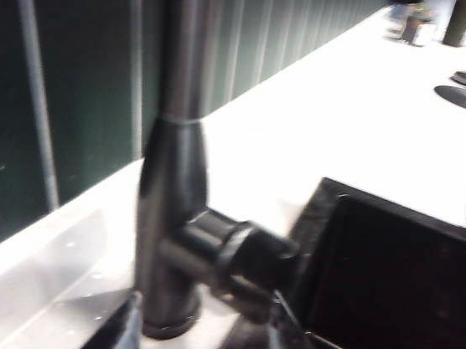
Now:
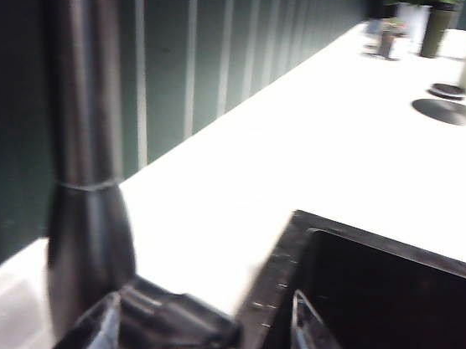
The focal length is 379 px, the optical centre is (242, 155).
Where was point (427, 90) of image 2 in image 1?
[450, 78]
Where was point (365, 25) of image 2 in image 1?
[391, 9]
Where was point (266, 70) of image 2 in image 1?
[298, 44]
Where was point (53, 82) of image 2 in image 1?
[169, 26]
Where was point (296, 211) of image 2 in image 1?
[324, 178]
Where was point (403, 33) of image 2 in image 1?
[429, 20]
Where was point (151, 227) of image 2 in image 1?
hidden
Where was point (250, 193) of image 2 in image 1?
[280, 160]
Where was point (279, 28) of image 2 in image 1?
[313, 4]
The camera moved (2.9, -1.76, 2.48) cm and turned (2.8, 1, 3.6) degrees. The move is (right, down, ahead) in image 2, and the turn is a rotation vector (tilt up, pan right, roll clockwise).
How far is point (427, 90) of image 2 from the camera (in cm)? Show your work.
Match in image 1: (450, 78)
Lens distortion: small
With the camera's turn undone = (450, 78) rotated by (-2.8, -1, -3.6) degrees = (435, 85)
Parallax in x = 435 − 427 = 8 px, too small to triangulate
Estimated depth ≈ 89.6 cm
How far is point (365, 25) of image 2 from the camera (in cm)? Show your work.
Match in image 1: (391, 9)
Lens distortion: small
With the camera's turn undone = (391, 9) rotated by (-2.8, -1, -3.6) degrees = (372, 22)
Parallax in x = 372 − 365 = 7 px, too small to triangulate
Estimated depth ≈ 150.3 cm
